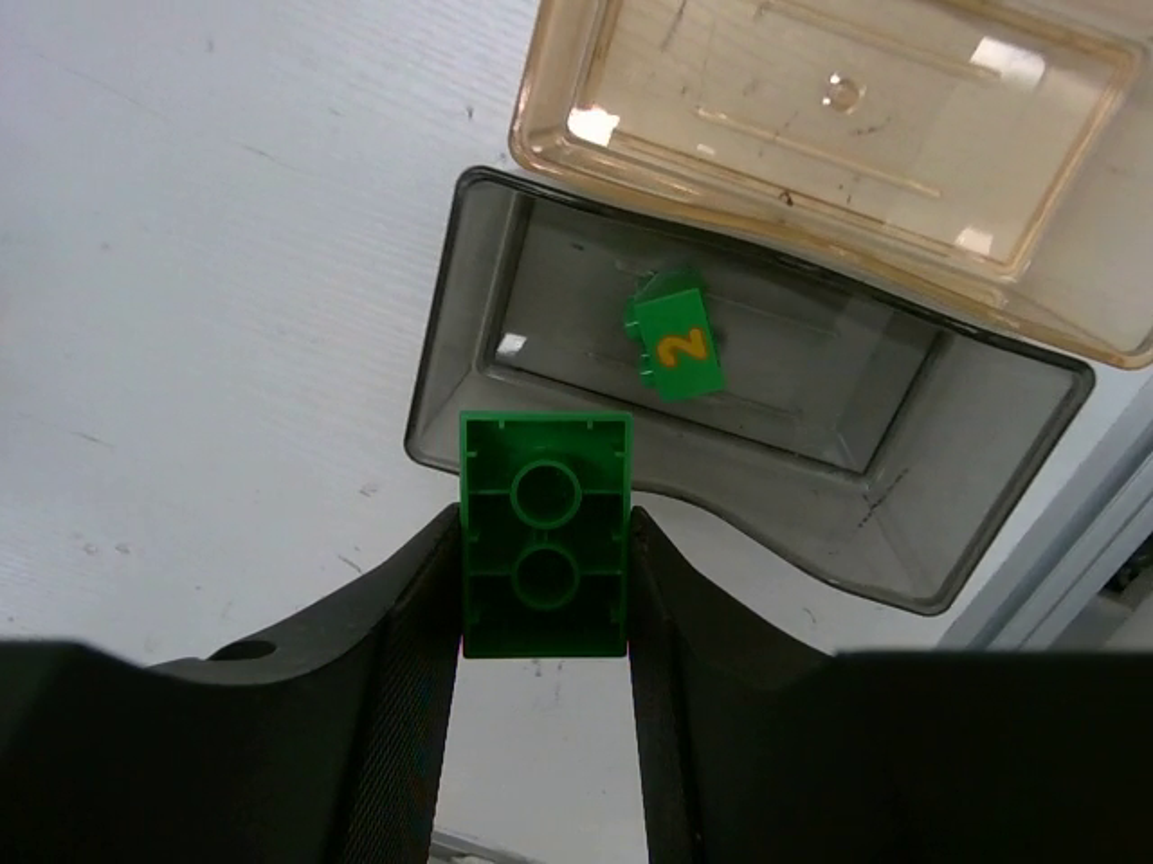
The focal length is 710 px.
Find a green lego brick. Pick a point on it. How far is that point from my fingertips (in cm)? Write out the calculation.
Where the fingertips would meet: at (547, 521), depth ~ 14.9 cm
Green lego brick: at (546, 477), depth ~ 13.4 cm
Forward = object depth - fingertip depth = 13.4 - 14.9 = -1.5 cm
Right of the fingertips ~ 0.1 cm
Down from the fingertips ~ -1.0 cm
Straight-line distance = sqrt(forward**2 + right**2 + down**2) = sqrt((-1.5)**2 + 0.1**2 + (-1.0)**2) = 1.8 cm
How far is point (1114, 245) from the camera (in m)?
0.21
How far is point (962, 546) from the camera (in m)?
0.20
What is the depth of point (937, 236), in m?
0.22
